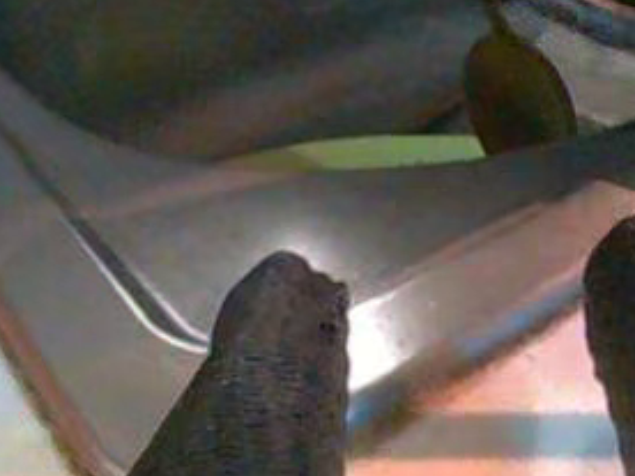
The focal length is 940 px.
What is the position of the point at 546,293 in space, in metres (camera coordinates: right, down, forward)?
(0.038, 0.009, 0.152)

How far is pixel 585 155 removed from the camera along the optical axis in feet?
0.587

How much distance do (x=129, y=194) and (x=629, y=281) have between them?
12.2 centimetres

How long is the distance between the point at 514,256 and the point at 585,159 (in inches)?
1.24

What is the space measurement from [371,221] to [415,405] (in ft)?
0.146

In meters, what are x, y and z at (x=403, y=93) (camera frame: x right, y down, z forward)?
(0.053, -0.086, 0.557)

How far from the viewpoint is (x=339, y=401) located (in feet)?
0.284

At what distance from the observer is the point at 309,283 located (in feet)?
0.318

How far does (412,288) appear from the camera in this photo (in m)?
0.156

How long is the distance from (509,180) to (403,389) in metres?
0.057

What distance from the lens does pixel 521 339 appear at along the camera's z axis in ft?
0.483

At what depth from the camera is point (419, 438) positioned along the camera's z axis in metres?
0.135

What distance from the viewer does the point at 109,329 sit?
15.5cm

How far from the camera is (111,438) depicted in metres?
0.136

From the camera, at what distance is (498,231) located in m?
0.166

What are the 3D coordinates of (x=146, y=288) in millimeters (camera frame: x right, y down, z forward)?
(-29, 9, 163)

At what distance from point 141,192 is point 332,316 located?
0.339 ft
